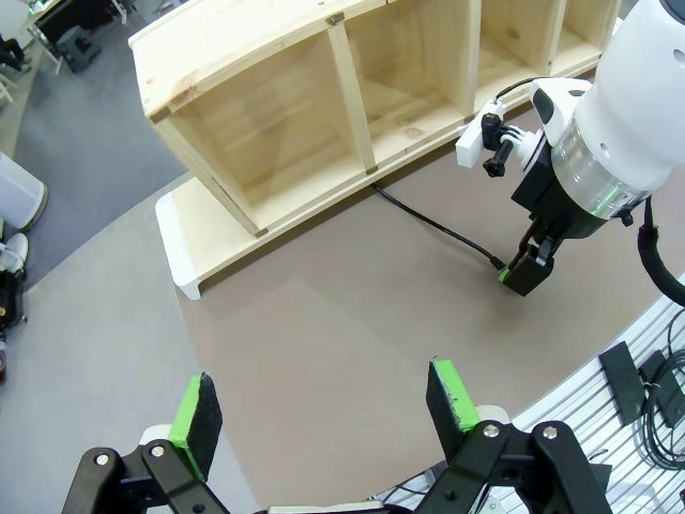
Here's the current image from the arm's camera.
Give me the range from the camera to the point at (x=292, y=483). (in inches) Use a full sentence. In camera coordinates, the point at (x=292, y=483) has a depth of 19.1in.
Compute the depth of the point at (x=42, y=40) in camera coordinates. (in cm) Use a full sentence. The point at (x=42, y=40) sits 275.2cm from the camera.
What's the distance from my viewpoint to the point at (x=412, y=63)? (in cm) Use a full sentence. From the lens, the point at (x=412, y=63) is about 61.9cm away.
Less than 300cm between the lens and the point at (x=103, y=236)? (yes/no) Yes
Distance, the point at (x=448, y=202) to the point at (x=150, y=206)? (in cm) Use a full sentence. The distance from the point at (x=448, y=202) to the point at (x=150, y=206) is 170.1cm.
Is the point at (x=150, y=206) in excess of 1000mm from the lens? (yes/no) Yes
